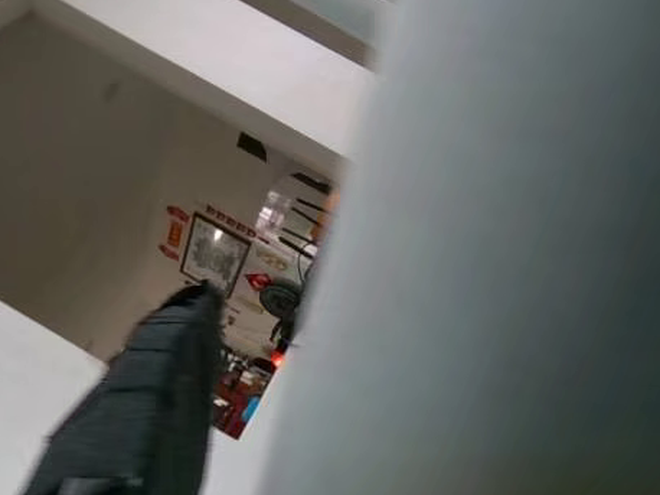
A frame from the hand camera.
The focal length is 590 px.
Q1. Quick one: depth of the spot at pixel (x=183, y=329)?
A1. 0.085 metres.

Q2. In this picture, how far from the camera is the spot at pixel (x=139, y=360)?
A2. 0.079 metres.

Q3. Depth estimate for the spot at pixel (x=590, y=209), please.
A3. 0.074 metres.

